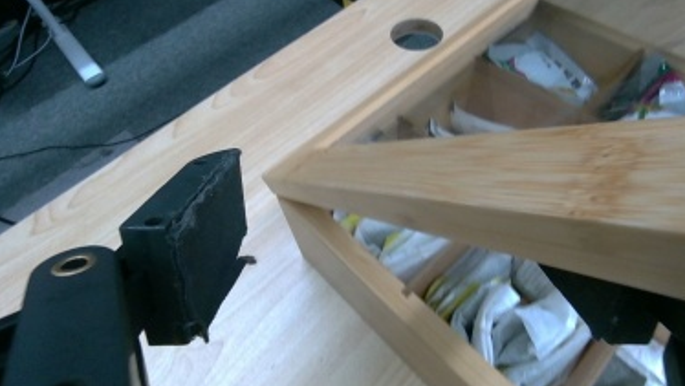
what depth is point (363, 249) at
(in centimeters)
roughly 18.1 cm
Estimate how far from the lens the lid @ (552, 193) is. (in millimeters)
roughly 64 mm
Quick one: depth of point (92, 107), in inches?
roughly 53.5 in
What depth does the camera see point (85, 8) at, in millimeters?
roughly 1703 mm
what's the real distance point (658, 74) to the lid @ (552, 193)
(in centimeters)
roughly 23.3 cm
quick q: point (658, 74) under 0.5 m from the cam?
yes
